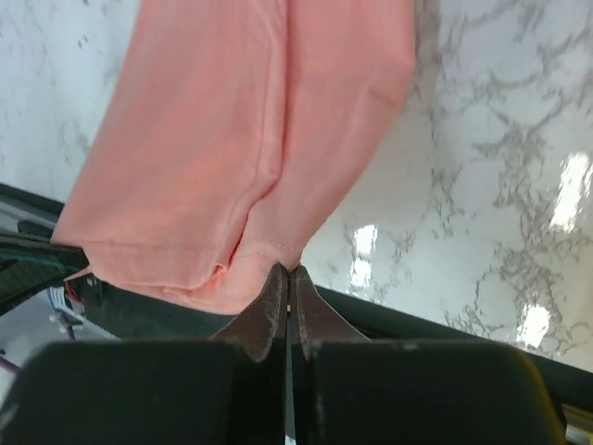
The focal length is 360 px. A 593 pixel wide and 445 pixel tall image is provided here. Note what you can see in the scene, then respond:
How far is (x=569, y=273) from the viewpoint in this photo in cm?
18.9

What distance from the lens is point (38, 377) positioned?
32 mm

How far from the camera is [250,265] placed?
153 mm

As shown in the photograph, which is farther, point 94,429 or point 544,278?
point 544,278

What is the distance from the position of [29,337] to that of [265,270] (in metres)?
0.620

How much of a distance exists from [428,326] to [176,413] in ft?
0.769

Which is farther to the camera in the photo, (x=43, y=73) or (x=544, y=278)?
(x=43, y=73)

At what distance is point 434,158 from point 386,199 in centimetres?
3.8

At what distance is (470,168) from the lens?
204 mm

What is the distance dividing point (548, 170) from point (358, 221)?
11.0 cm

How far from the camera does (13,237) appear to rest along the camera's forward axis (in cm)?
20.8

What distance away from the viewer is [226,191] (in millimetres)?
233

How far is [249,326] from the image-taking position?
0.085 metres

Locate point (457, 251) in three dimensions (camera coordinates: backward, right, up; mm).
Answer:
(-217, 98, -17)

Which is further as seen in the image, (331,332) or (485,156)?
(485,156)

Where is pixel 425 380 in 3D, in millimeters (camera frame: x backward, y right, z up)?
(-31, 11, -14)

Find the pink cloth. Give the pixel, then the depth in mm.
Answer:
(250,167), 231 mm

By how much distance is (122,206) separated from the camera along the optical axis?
0.238 metres
